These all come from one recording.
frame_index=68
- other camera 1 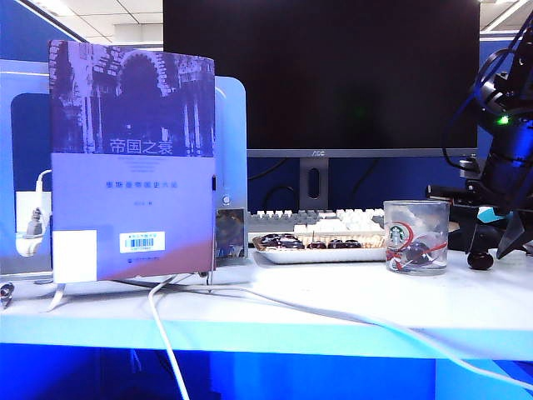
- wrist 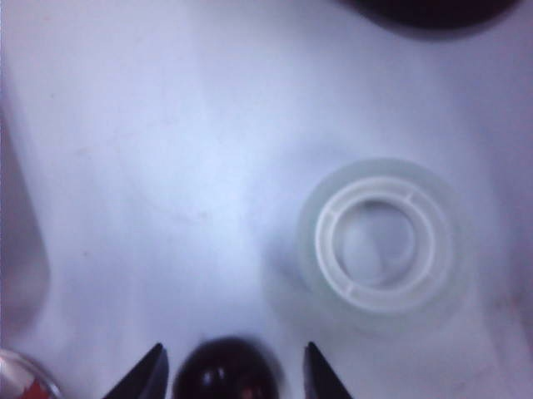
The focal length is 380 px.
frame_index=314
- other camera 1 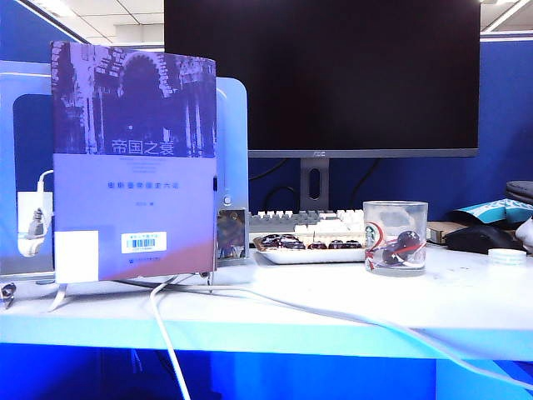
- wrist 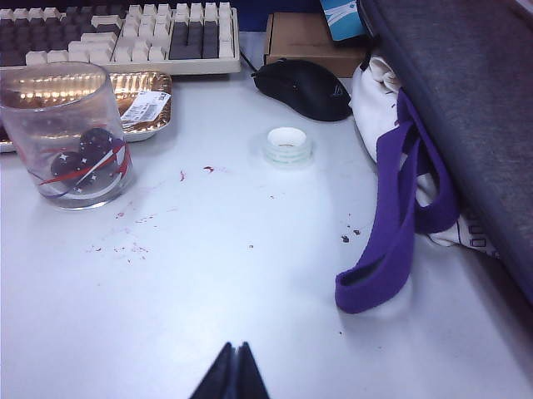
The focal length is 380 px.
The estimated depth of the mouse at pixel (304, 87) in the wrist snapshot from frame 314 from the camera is 16in.
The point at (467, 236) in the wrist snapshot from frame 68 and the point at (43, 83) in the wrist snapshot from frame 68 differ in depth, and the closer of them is the point at (467, 236) in the wrist snapshot from frame 68.
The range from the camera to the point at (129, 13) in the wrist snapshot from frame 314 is 21in.
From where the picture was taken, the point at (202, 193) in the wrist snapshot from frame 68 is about 5in away.
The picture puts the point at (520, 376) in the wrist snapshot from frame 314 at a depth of 8in.
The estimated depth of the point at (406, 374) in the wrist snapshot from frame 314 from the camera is 8in.
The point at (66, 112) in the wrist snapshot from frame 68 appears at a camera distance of 6in.
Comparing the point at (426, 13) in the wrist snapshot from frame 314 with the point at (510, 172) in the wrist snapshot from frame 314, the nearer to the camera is the point at (510, 172) in the wrist snapshot from frame 314.
